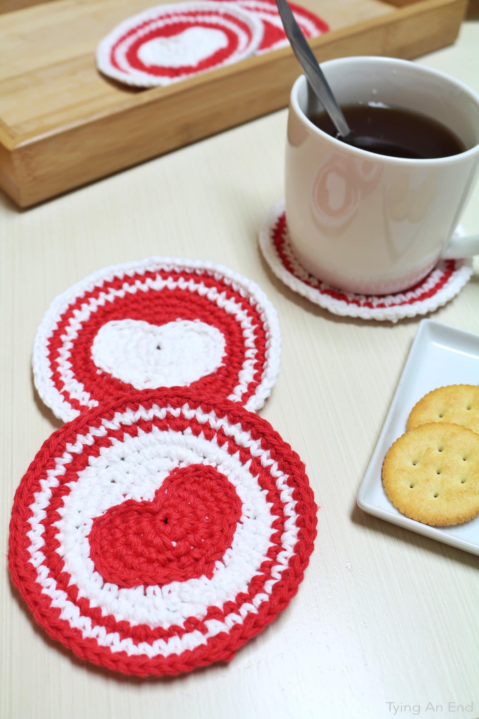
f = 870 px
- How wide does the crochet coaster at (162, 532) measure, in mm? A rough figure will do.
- 124 millimeters
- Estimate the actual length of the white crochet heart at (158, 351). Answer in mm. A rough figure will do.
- 61 millimeters
